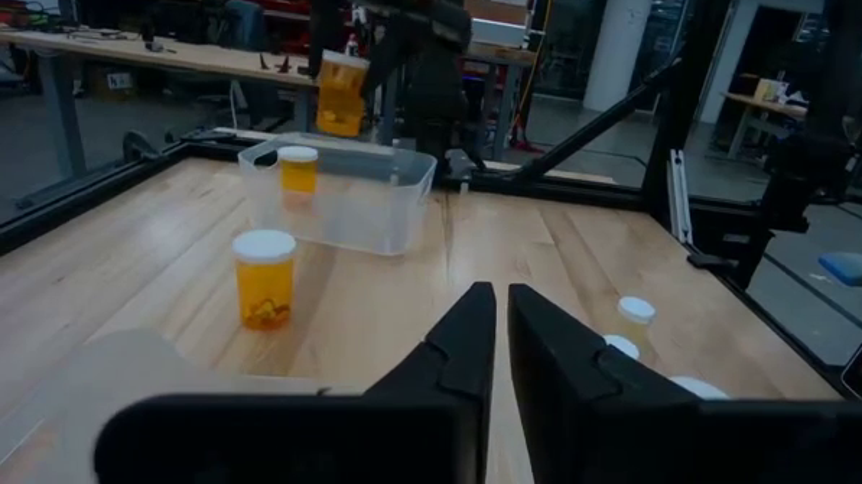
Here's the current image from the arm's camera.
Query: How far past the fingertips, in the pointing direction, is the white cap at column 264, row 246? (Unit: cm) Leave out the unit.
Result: 23.0
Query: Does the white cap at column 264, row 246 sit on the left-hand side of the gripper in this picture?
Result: Yes
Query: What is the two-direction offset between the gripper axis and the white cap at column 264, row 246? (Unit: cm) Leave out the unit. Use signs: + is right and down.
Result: [-16.3, 7.7]
